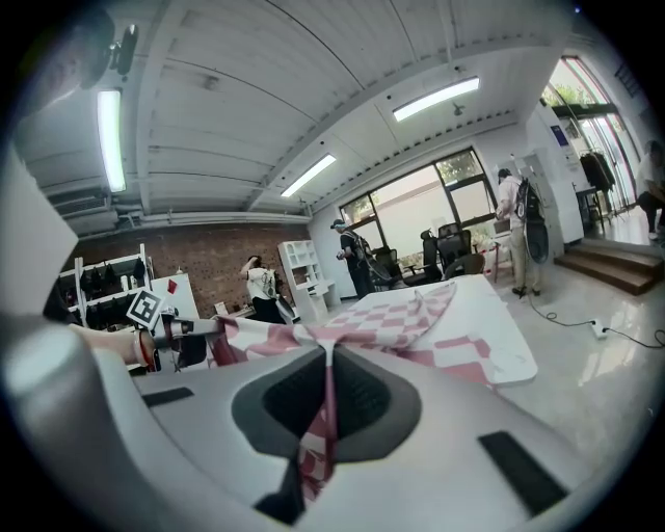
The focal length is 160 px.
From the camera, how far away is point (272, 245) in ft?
12.362

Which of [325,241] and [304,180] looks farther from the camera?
[325,241]

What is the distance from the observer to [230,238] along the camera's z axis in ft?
9.785

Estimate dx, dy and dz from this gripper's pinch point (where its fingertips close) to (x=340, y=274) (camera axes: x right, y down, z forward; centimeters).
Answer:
(16.1, 17.0, 436.6)

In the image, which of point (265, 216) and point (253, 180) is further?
point (265, 216)

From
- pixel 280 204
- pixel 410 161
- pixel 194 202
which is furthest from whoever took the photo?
pixel 280 204

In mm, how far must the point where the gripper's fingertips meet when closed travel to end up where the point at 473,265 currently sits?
2137

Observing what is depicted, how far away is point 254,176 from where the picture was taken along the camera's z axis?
7.900 feet

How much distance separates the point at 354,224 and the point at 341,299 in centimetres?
220.3

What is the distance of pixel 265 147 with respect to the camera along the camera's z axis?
1.856m

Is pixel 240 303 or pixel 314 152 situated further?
pixel 240 303

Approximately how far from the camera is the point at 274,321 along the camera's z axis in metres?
2.312

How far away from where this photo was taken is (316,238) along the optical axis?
15.589 ft

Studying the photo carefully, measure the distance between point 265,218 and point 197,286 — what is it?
6.720 feet

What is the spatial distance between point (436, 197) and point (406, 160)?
41.76 inches

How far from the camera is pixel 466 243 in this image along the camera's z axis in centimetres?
168.7

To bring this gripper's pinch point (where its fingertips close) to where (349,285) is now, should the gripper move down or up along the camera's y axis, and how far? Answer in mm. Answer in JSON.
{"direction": "down", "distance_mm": 461}

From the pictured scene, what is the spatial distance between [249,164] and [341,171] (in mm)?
1937

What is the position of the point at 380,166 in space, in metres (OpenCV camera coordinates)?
(1.053, -2.308, 3.156)

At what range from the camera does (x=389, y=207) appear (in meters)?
3.652

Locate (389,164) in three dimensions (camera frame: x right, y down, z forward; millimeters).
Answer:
(1217, -2305, 3045)

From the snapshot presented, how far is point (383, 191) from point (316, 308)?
130.26 inches

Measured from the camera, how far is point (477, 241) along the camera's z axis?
2646 millimetres

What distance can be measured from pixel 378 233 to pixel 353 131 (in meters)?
2.462

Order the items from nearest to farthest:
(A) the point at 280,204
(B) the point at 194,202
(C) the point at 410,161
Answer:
1. (B) the point at 194,202
2. (C) the point at 410,161
3. (A) the point at 280,204

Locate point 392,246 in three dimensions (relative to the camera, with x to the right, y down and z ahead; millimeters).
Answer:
(1448, -515, 3798)

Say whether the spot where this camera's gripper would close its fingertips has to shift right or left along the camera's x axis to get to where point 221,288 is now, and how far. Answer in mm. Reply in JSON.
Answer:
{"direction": "left", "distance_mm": 2204}
